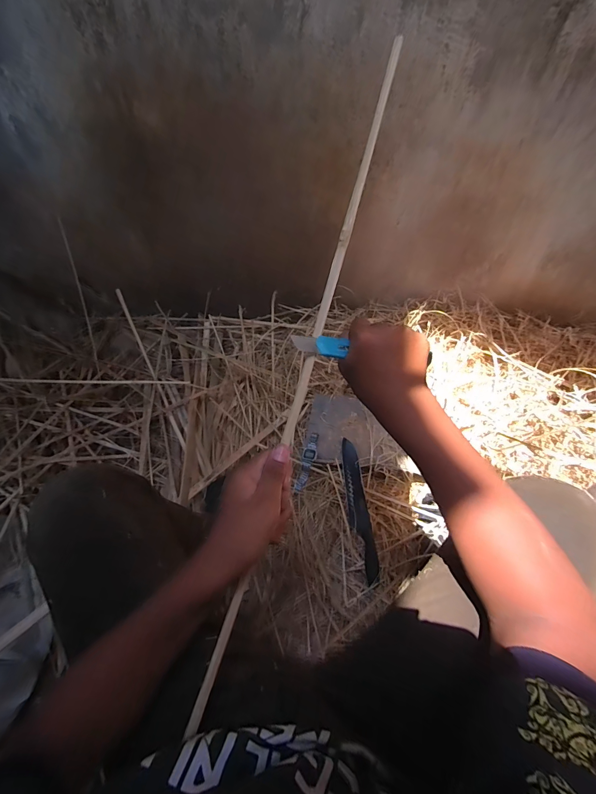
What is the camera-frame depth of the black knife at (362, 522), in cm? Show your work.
Opposite edges: (343, 438), (373, 586)
Actual size parallel to the image plane ≈ 32.7 cm
Size in pixels = √((373 - 343)² + (586 - 438)²) = 151 px
Focal length ≈ 360 px
Depth = focal length × actual size / size in pixels = 360 × 32.7 / 151 = 78.0 cm
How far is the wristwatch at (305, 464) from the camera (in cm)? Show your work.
Opposite edges: (314, 433), (297, 494)
Actual size parallel to the image plane ≈ 14.9 cm
Size in pixels = √((314 - 297)² + (494 - 433)²) = 63 px
Depth = focal length × actual size / size in pixels = 360 × 14.9 / 63 = 85.1 cm
